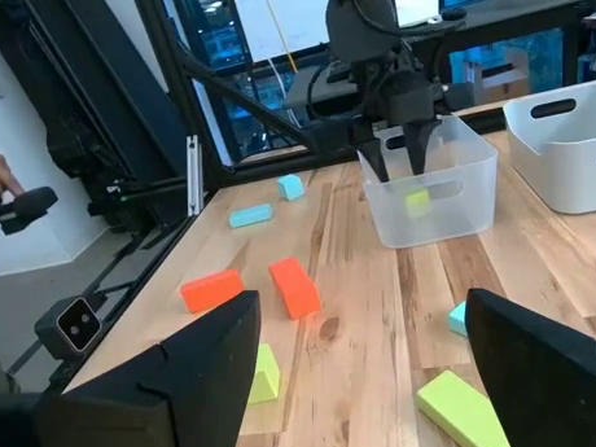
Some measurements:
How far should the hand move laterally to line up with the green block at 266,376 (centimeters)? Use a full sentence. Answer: Lining my fingers up with the green block at 266,376 takes a sideways move of 5.7 cm left.
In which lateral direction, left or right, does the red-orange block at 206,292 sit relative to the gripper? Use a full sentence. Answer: Compared with the jaws, the red-orange block at 206,292 is off to the left.
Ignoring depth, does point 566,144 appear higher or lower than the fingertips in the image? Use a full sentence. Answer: Point 566,144 is higher in the image.
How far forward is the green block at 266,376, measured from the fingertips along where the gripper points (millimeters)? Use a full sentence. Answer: Looking down the gripper's axis, the fingertips are behind the green block at 266,376 by 156 mm.
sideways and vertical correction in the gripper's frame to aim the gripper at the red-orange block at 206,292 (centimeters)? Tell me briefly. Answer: Go 13.9 cm left and 15.6 cm down.
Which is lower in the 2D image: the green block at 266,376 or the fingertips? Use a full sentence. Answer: The green block at 266,376 is lower in the 2D image.
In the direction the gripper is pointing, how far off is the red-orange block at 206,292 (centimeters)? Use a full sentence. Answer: The approach-axis offset between the TCP and the red-orange block at 206,292 is 29.4 cm.
